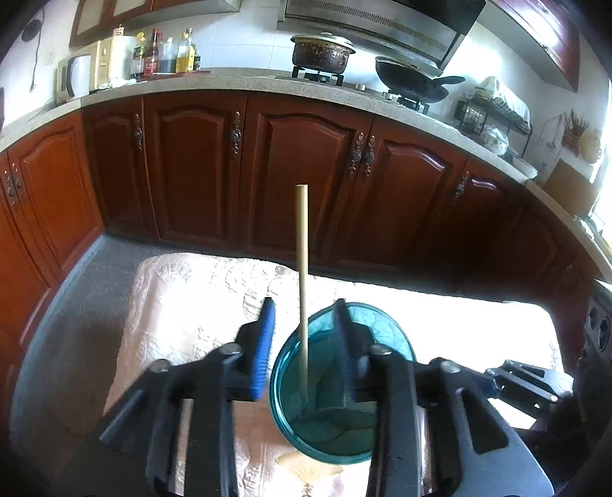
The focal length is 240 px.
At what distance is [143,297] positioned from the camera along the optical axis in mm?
261

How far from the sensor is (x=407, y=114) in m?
0.587

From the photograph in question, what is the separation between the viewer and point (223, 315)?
0.261m

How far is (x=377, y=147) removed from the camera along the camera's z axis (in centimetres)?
68.5

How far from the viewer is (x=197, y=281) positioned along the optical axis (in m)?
0.274

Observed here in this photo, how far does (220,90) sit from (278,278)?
631 mm

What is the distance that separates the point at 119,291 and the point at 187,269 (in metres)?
0.832

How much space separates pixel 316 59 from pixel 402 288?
108.1 cm

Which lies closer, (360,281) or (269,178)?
(269,178)

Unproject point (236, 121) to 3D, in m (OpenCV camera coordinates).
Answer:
(-0.209, -0.407, 0.642)

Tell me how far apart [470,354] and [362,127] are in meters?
0.666

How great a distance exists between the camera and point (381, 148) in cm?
68.6

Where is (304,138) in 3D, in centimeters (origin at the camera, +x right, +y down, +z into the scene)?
(0.5, -35.1, 68.3)

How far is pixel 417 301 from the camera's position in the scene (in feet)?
1.017

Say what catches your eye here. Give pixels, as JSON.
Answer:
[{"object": "teal cup", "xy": [340, 381]}, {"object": "chopstick", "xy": [302, 276]}]

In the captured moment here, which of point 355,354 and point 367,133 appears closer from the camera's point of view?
point 355,354

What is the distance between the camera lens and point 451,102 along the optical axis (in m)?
0.943

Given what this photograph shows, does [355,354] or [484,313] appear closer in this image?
[355,354]
